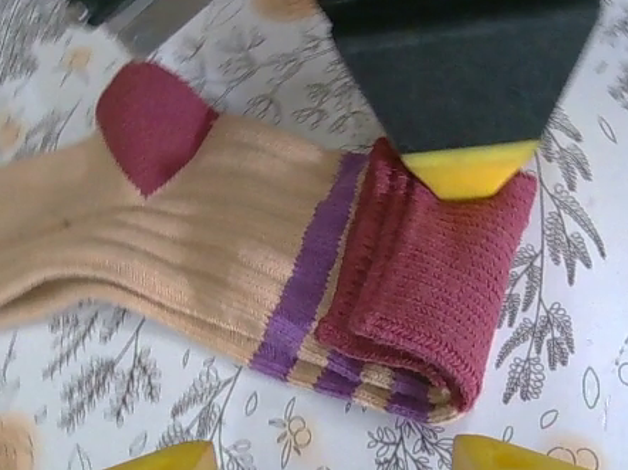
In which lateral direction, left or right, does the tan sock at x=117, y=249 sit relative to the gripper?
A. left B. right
A.
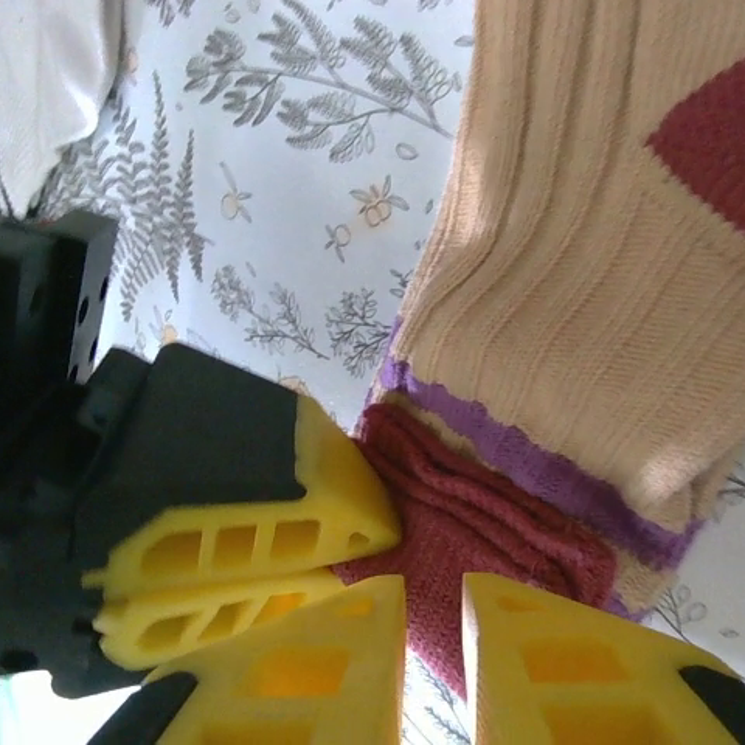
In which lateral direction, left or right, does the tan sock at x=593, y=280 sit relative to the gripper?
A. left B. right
B.
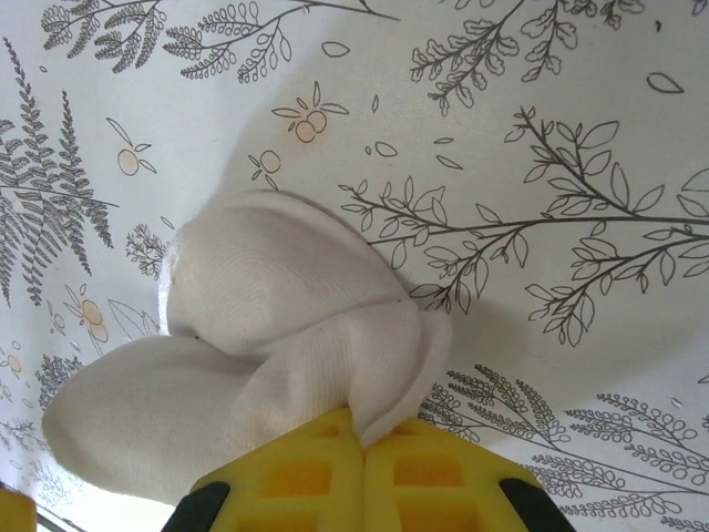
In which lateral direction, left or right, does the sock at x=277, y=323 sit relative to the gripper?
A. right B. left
B.
